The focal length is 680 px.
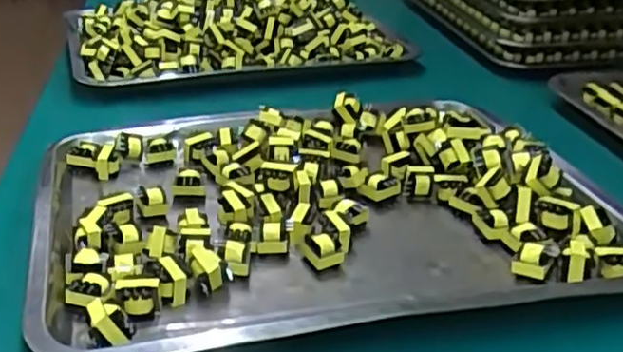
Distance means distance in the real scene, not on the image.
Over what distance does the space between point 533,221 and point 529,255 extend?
0.121 ft

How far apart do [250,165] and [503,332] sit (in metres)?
0.23

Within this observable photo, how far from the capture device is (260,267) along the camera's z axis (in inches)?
17.16

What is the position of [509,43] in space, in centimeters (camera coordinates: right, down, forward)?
(21.7, -14.8, 77.3)

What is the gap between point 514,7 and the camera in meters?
0.77

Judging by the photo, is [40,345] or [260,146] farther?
[260,146]

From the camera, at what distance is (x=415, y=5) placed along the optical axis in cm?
102.2

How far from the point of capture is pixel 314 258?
42.6 centimetres

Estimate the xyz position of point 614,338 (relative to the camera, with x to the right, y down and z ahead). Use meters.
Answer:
(0.162, 0.087, 0.394)

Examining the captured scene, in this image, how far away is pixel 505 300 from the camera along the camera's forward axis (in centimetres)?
38.5

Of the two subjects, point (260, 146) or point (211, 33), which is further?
point (211, 33)

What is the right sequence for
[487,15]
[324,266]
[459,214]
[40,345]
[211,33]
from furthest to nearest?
[487,15] → [211,33] → [459,214] → [324,266] → [40,345]

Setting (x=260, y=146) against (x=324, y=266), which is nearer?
(x=324, y=266)

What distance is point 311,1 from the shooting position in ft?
2.59

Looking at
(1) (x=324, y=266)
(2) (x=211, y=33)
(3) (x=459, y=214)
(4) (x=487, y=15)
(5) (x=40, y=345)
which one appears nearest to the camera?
(5) (x=40, y=345)

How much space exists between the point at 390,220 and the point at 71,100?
351 mm

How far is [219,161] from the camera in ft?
1.73

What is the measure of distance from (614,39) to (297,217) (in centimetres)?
50.0

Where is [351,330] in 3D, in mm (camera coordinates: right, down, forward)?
(20, 78, 354)

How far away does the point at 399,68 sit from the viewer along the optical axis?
76.5 centimetres

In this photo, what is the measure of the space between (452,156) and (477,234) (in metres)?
0.06

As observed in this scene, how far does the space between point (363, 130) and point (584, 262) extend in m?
0.22

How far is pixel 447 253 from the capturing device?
0.47 metres
